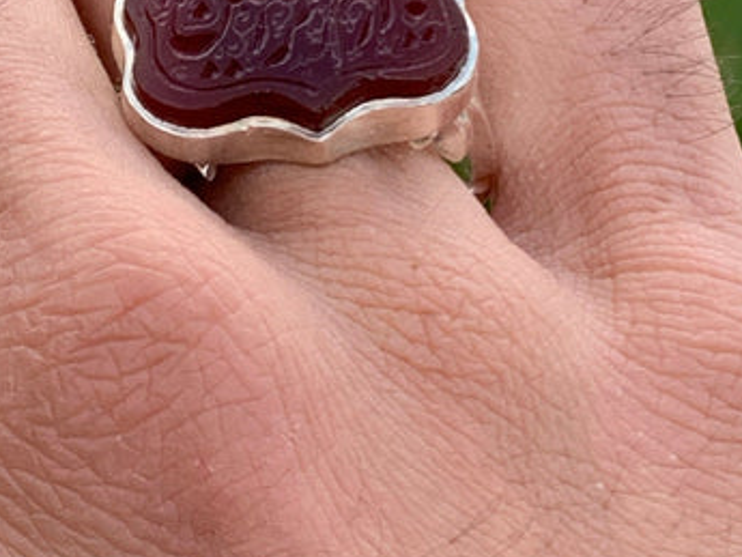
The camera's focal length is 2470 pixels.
1. How much distance separates the camera from the silver bezel setting? Measure in inches.
about 7 in
2. Tell me how far into the scene the silver ring sits, measured from the camera. Measure in inches.
about 7 in
